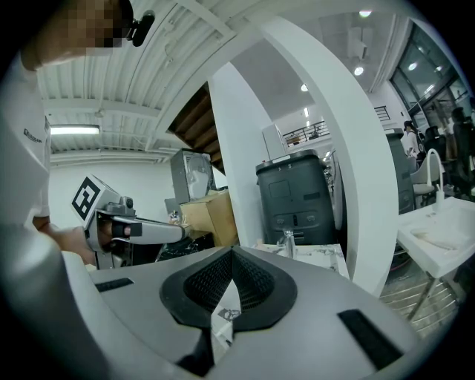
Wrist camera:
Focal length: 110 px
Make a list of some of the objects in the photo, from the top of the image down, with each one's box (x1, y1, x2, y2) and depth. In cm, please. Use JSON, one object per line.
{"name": "dark gray plastic bin", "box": [256, 150, 336, 245], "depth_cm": 77.5}
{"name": "cardboard box", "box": [181, 190, 238, 246], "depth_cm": 90.1}
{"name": "silver metal faucet", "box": [277, 230, 296, 259], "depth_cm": 46.6}

